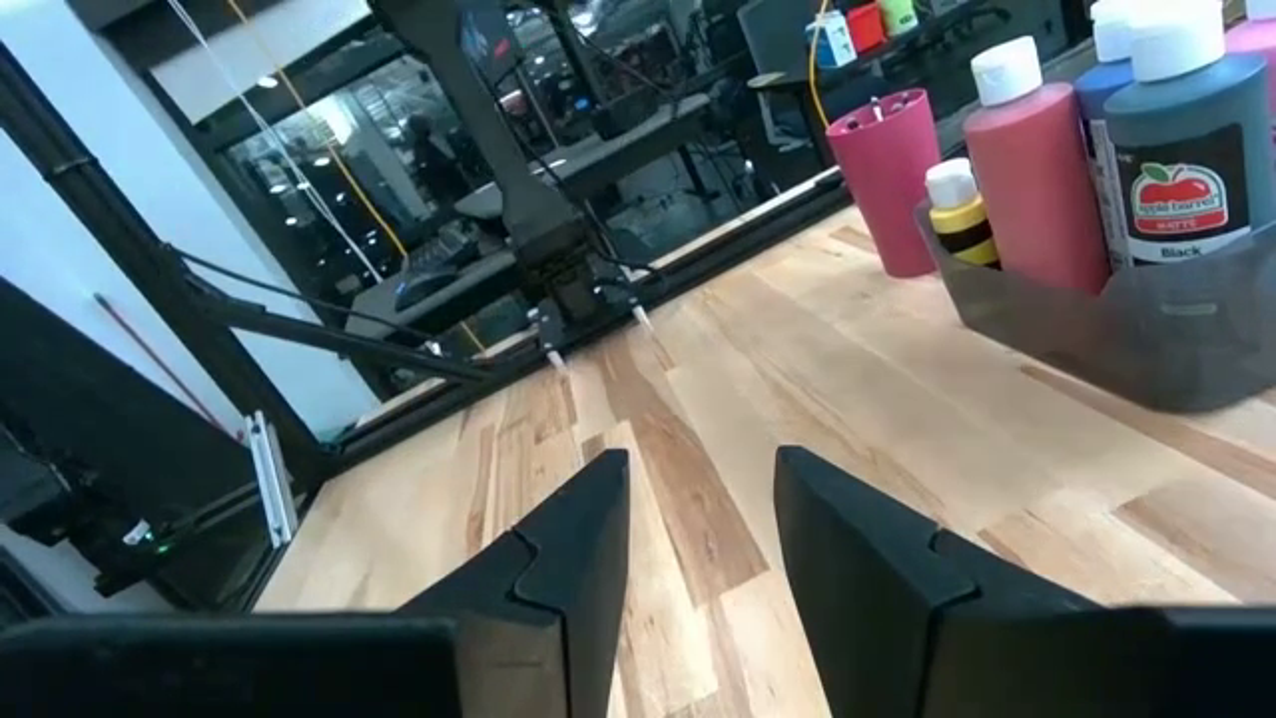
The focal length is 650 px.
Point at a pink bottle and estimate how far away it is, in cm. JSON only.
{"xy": [1025, 140], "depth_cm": 30.6}
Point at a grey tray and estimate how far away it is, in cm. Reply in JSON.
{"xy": [1167, 340], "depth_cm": 27.8}
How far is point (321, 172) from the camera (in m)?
3.642
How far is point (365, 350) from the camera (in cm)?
73.0
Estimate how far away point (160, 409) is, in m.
3.056
